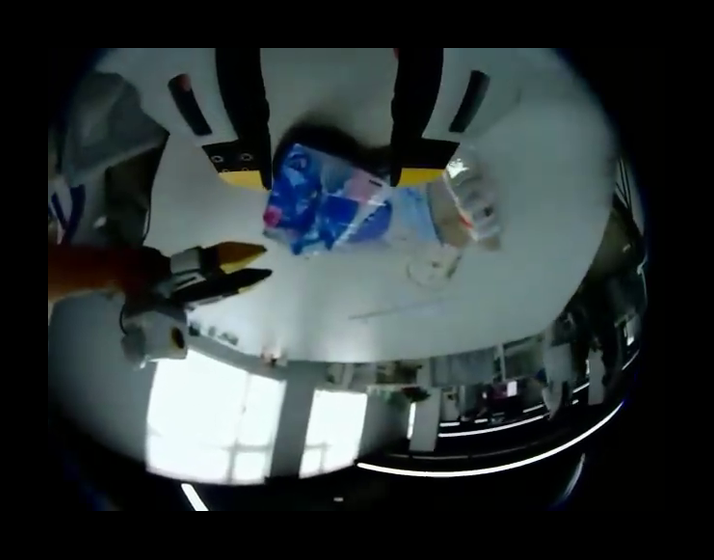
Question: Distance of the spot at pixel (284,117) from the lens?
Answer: 16.3 cm

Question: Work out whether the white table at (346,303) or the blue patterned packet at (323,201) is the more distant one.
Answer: the white table

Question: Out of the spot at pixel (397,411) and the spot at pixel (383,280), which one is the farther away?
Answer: the spot at pixel (397,411)

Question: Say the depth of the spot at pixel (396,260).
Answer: 33.2 cm

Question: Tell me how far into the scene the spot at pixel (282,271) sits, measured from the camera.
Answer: 41.0 cm

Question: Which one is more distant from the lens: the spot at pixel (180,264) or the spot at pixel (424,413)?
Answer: the spot at pixel (424,413)

